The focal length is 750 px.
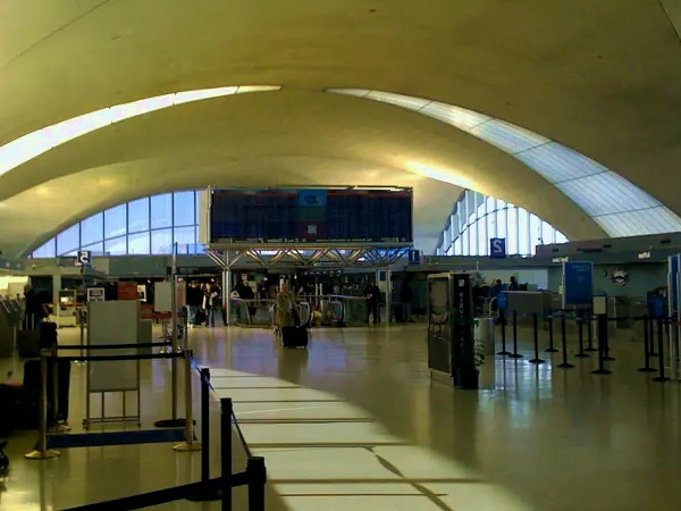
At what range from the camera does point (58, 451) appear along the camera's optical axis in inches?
274

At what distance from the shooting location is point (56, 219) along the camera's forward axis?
53.4m

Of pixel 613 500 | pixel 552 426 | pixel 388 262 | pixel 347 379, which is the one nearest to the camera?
pixel 613 500

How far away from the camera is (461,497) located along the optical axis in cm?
532

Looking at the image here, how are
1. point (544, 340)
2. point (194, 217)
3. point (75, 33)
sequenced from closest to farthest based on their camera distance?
point (75, 33) < point (544, 340) < point (194, 217)

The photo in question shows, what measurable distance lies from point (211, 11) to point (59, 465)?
43.5 ft

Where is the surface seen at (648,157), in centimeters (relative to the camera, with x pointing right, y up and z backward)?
(1231, 392, -3019)

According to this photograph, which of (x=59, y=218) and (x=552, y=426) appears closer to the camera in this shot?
(x=552, y=426)

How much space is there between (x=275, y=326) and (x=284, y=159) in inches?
980

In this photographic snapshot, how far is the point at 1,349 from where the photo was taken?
16453 millimetres

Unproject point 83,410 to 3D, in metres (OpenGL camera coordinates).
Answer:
(-3.22, -1.94, -9.39)

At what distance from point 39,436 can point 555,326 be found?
2089 centimetres

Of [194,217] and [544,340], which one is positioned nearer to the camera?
[544,340]

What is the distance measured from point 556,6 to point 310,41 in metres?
7.14

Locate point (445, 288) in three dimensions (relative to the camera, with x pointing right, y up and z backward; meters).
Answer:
(1.64, -0.52, -11.74)

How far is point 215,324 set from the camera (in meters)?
29.2

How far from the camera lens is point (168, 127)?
112 feet

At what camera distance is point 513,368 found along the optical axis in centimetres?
1351

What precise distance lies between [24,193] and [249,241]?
96.5 feet

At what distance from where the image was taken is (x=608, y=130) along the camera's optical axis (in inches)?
1123

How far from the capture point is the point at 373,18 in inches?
792

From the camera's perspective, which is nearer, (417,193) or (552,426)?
(552,426)

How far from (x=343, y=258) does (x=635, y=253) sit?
1018 centimetres
